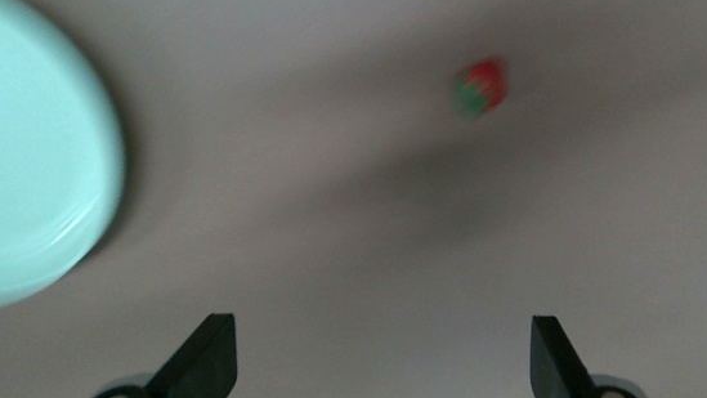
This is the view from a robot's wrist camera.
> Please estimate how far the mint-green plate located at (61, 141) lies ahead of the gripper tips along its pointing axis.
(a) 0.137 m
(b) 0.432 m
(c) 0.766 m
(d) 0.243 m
(a)
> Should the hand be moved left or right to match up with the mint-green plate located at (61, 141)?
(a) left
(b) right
(a)
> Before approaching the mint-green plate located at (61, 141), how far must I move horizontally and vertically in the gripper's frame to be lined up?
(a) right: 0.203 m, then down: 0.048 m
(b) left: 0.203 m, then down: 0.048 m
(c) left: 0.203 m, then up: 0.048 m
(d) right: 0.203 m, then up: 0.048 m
(c)
